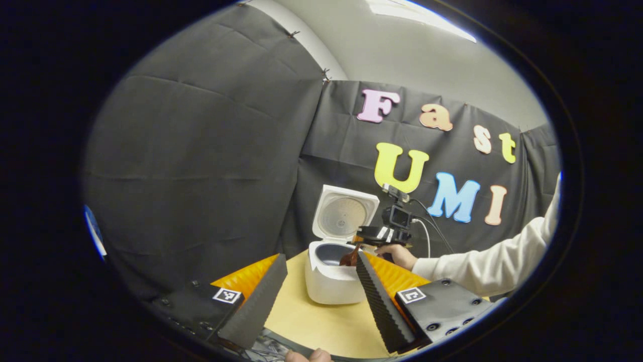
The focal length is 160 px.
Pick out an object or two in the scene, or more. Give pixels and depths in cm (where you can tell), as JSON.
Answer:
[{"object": "cooker", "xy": [334, 274], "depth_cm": 39.3}, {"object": "sleeve", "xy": [482, 266]}]

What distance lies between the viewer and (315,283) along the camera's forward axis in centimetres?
40.8

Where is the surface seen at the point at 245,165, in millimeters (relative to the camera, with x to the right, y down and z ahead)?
(-401, -110, 770)

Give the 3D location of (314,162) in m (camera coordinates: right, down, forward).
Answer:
(-0.050, -0.175, 1.135)

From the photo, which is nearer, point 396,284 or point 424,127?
point 396,284

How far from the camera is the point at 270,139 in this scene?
0.880 meters

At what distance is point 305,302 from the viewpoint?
0.416 metres

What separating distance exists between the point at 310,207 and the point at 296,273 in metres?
0.603

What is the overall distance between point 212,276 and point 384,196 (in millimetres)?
1223

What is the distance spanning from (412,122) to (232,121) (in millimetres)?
1137

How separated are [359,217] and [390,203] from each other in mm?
399

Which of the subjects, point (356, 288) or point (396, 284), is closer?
point (396, 284)

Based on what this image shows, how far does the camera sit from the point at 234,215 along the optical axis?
762 mm

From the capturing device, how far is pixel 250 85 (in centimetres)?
62.8

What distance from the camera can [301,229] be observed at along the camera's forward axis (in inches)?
44.57

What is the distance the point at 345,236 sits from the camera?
696 millimetres

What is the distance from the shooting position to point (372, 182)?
3.308 ft

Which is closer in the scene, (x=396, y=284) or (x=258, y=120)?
(x=396, y=284)
